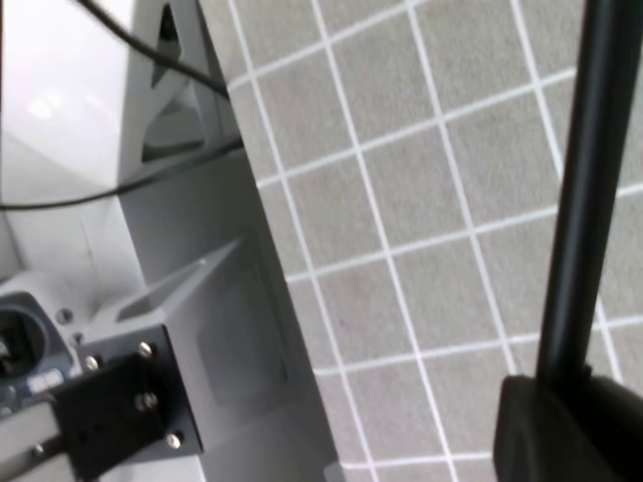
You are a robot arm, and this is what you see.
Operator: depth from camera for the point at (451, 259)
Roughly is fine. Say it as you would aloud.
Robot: twenty-seven centimetres
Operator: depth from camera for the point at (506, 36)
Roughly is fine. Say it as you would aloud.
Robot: twenty-five centimetres
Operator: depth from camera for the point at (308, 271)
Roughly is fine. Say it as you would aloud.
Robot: thirty centimetres
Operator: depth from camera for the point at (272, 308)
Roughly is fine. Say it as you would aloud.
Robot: fifty-five centimetres
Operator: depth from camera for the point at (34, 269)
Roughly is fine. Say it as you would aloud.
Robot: fifty-two centimetres
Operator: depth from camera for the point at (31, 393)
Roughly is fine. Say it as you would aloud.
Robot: forty-three centimetres
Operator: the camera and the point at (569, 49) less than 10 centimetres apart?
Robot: no
